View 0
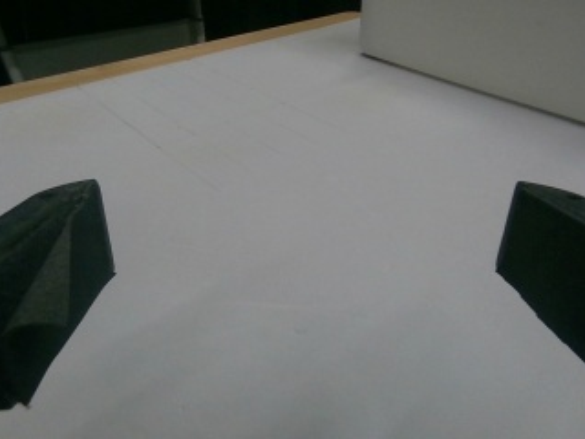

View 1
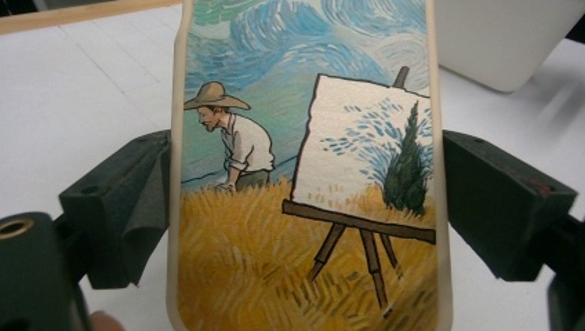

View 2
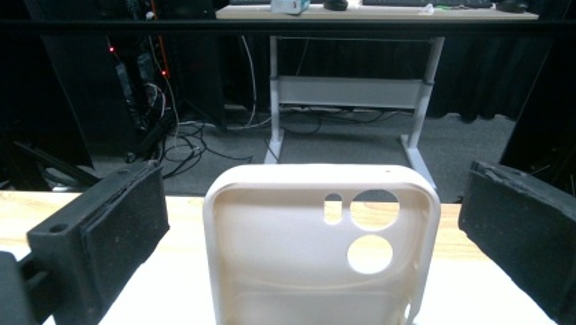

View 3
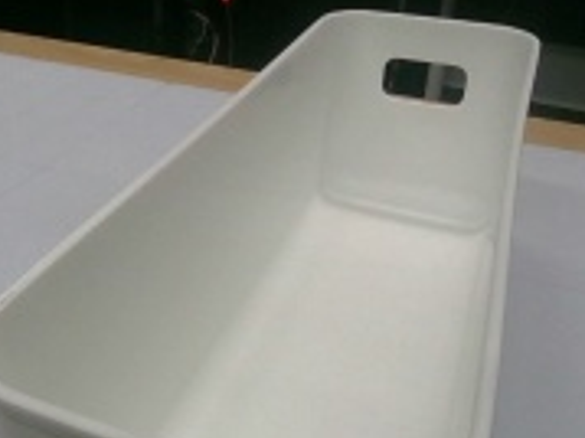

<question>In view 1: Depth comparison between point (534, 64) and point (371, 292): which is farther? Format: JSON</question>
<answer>{"estimate": "point (534, 64)"}</answer>
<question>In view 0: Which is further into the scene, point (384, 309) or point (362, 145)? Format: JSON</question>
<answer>{"estimate": "point (362, 145)"}</answer>
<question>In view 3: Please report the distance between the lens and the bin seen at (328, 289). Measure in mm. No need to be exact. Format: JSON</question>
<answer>{"estimate_mm": 313}</answer>
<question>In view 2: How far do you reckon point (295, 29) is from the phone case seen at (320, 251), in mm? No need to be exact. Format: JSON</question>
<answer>{"estimate_mm": 852}</answer>
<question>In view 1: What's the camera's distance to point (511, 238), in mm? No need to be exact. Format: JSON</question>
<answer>{"estimate_mm": 68}</answer>
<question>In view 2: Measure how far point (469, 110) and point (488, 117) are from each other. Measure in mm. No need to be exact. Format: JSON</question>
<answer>{"estimate_mm": 145}</answer>
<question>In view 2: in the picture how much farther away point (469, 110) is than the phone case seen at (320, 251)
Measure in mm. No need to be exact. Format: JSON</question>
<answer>{"estimate_mm": 1845}</answer>
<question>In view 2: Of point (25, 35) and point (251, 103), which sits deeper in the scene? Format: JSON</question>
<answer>{"estimate": "point (251, 103)"}</answer>
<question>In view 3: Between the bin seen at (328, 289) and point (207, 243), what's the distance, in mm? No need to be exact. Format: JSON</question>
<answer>{"estimate_mm": 86}</answer>
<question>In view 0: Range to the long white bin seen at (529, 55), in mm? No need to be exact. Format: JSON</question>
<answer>{"estimate_mm": 331}</answer>
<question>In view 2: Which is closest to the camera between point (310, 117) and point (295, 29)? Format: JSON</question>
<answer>{"estimate": "point (295, 29)"}</answer>
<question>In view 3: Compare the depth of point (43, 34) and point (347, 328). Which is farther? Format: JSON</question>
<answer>{"estimate": "point (43, 34)"}</answer>
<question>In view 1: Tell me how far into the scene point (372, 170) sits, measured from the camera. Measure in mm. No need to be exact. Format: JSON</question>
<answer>{"estimate_mm": 82}</answer>
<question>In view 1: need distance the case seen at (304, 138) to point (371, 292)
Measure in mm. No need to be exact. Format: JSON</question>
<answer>{"estimate_mm": 45}</answer>
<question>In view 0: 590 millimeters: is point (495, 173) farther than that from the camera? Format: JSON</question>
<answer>{"estimate": false}</answer>
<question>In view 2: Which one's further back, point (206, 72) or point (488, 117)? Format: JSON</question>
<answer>{"estimate": "point (488, 117)"}</answer>
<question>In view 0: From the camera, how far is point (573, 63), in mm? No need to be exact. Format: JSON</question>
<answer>{"estimate_mm": 312}</answer>
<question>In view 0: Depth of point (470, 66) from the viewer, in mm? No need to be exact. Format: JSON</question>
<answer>{"estimate_mm": 370}</answer>
